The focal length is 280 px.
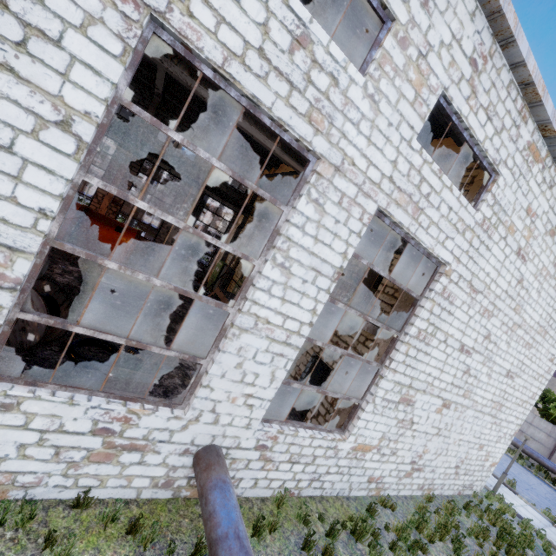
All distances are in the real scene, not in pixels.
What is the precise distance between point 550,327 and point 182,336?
1445cm

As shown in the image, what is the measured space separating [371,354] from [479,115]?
20.9 ft

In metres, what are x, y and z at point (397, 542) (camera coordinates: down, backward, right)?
(6.96, -7.31, 3.14)

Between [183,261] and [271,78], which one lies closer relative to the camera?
[271,78]

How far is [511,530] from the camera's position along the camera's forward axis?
1047cm

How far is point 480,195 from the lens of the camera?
6906 millimetres

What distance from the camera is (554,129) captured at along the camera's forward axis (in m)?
6.76

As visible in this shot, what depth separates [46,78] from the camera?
3076 millimetres

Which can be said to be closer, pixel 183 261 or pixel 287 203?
pixel 287 203

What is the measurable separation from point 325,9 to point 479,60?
154 inches

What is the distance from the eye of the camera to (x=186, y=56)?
3.67 metres

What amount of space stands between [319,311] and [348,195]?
2321mm

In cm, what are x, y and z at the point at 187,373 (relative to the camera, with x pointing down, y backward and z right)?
(312, -911, -297)

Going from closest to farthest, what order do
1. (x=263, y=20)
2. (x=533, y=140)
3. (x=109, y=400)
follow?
(x=263, y=20), (x=109, y=400), (x=533, y=140)

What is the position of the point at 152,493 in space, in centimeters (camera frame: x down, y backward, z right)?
(402, -520, -235)

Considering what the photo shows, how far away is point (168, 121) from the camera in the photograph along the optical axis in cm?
1906

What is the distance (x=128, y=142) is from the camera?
1773 centimetres

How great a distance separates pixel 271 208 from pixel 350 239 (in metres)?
14.7

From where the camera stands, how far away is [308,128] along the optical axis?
4.48 meters

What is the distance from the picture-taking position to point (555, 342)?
37.1 feet

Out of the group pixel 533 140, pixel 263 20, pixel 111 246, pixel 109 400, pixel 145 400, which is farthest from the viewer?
pixel 111 246

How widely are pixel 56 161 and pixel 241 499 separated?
7168 mm

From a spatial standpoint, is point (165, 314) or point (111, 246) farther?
point (111, 246)
